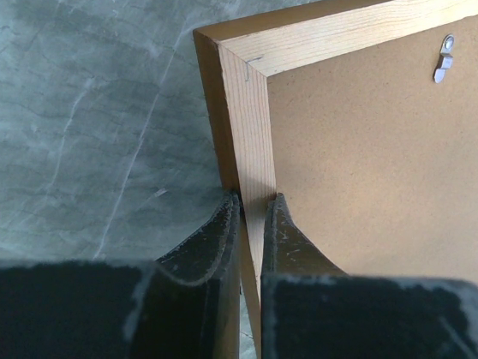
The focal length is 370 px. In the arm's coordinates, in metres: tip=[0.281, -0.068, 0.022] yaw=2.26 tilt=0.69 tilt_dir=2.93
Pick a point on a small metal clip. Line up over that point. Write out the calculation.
Small metal clip: pixel (445, 62)
Going straight down, the gripper lands at: (243, 183)
Error right in the image ~ 0.102 m
Error up in the image ~ 0.043 m
Image right, in the arm's axes = (cos(yaw), sin(yaw)) = (cos(2.26), sin(2.26)) = (-0.636, 0.772)
Image up, in the arm's axes = (-sin(yaw), cos(yaw)) = (-0.772, -0.636)
Move = error right * image right + error up * image up = 0.102 * (-0.636, 0.772) + 0.043 * (-0.772, -0.636) = (-0.098, 0.051) m
New position = tip + move = (0.281, -0.068) + (-0.098, 0.051) = (0.183, -0.017) m
Length of the move = sqrt((-0.098)**2 + 0.051**2) = 0.110 m
Already lined up (within 0.02 m)? 0.110 >= 0.02, so no
